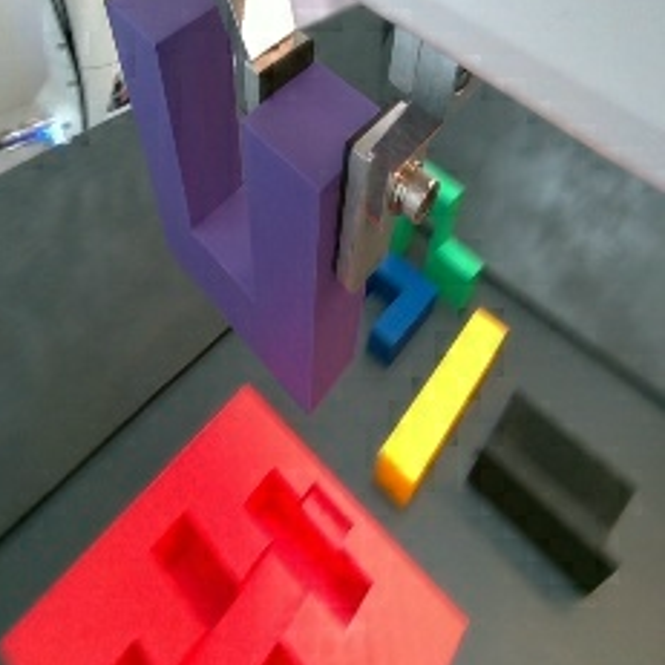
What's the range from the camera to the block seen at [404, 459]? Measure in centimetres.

about 41.0cm

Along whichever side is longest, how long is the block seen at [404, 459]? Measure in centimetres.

about 20.2cm

